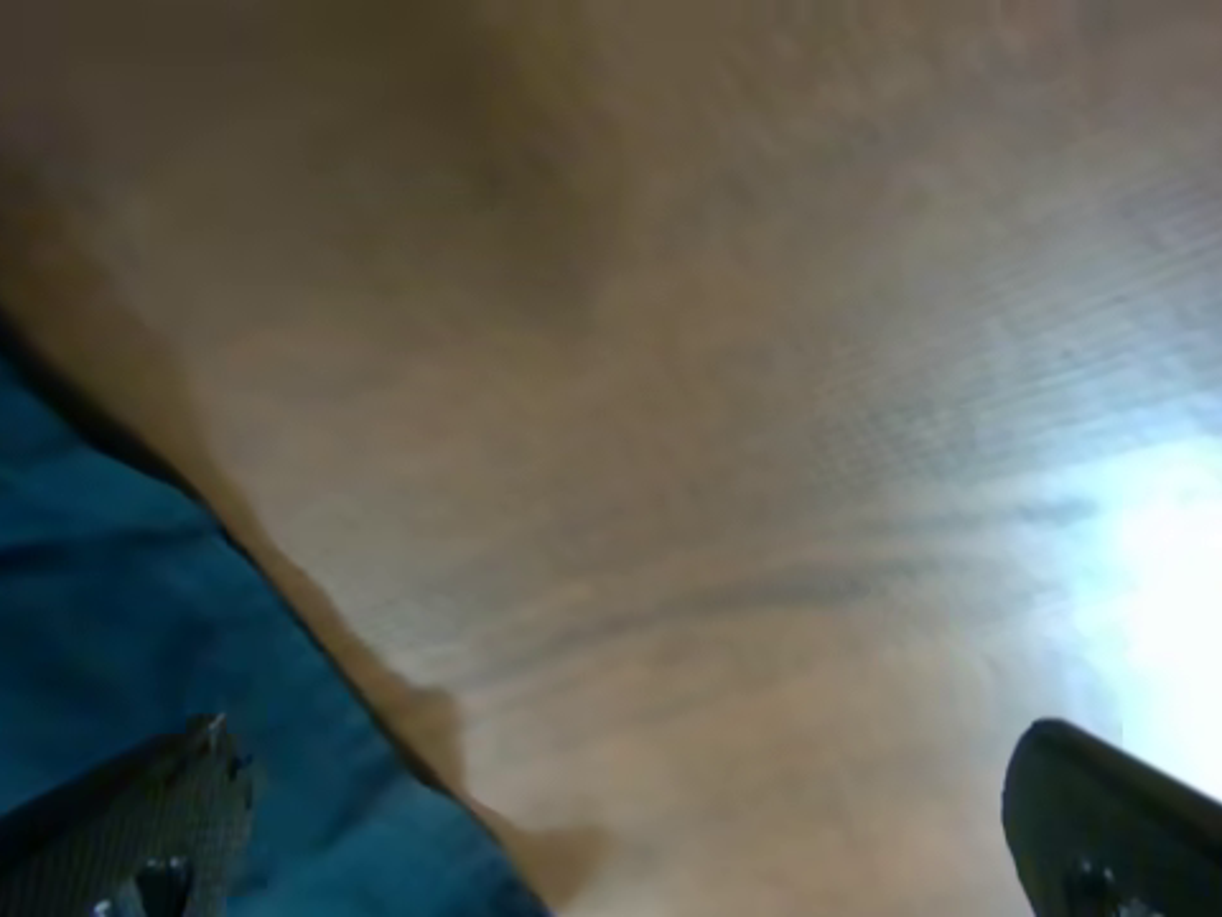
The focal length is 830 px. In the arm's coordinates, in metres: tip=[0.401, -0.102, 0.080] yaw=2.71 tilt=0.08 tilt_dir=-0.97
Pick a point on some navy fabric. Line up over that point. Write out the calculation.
Navy fabric: at (54, 615)
Spot straight below the gripper: (657, 460)
Error right in the picture ≈ -0.148 m
Error up in the picture ≈ -0.045 m
Picture right, in the arm's axes = (cos(yaw), sin(yaw)) = (cos(2.71), sin(2.71)) = (-0.908, 0.418)
Picture up, in the arm's axes = (-sin(yaw), cos(yaw)) = (-0.418, -0.908)
Move = error right * picture right + error up * picture up = -0.148 * (-0.908, 0.418) + (-0.045) * (-0.418, -0.908) = (0.153, -0.021) m
New position = tip + move = (0.401, -0.102) + (0.153, -0.021) = (0.554, -0.123) m
Length of the move = sqrt(0.153^2 + (-0.021)^2) = 0.154 m
Already lined up (within 0.02 m)? 0.154 >= 0.02, so no
